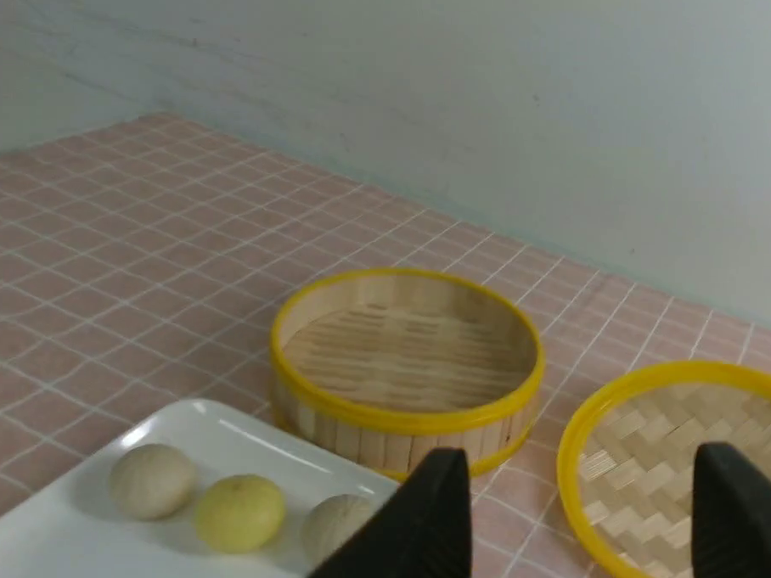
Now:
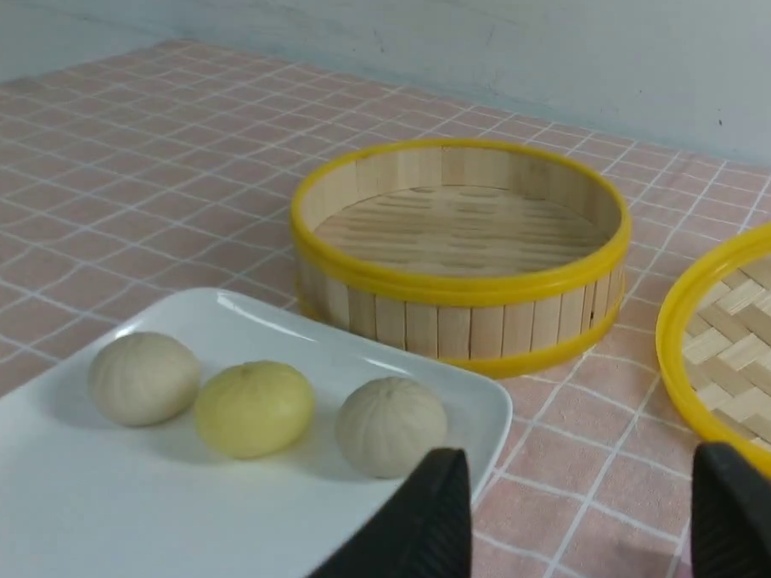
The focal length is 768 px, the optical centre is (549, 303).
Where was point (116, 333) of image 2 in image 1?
[128, 437]
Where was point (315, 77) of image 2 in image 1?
[286, 167]
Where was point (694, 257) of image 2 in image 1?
[597, 379]
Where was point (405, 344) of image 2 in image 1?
[358, 457]
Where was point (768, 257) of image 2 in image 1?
[651, 394]
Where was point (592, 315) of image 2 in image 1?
[508, 438]
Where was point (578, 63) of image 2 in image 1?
[519, 185]
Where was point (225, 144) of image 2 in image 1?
[205, 239]
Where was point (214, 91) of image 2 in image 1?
[194, 177]
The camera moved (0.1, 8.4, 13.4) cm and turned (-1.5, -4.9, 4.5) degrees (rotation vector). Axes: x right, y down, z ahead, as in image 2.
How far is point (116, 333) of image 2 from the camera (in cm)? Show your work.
Match in image 1: (128, 437)
Lens distortion: small
Corrected for the turn = (128, 437) rotated by (1.5, 4.9, -4.5) degrees = (222, 440)
Parallax in y = 440 - 333 = 107 px
Pixels from centre = 440 - 303 = 137 px
Depth = (focal length · move down - pixels from centre · move ahead) / parallax = (768 · 8.4 - 137 · 13.4) / 107 = (6451.2 - 1835.8) / 107 = 4615.4 / 107 = 43.1 cm
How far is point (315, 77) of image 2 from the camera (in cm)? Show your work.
Match in image 1: (286, 167)
Lens distortion: small
Corrected for the turn = (286, 167) rotated by (1.5, 4.9, -4.5) degrees = (346, 168)
Parallax in y = 168 - 77 = 91 px
Pixels from centre = 168 - 303 = -135 px
Depth = (focal length · move down - pixels from centre · move ahead) / parallax = (768 · 8.4 - (-135) · 13.4) / 91 = (6451.2 - (-1809)) / 91 = 8260.2 / 91 = 90.8 cm
